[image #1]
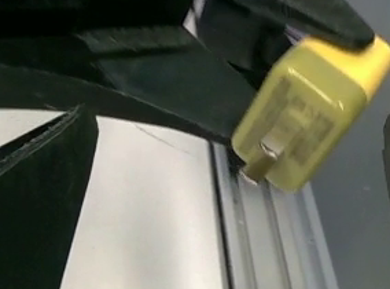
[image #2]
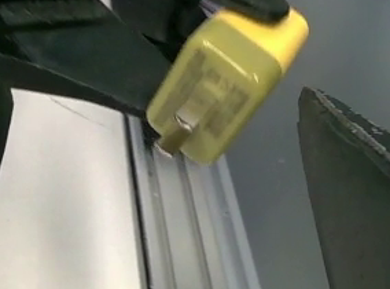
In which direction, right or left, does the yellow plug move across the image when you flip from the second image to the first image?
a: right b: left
a: right
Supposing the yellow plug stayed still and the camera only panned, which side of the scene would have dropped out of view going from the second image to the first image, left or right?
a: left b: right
b: right
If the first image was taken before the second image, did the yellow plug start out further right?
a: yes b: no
a: yes
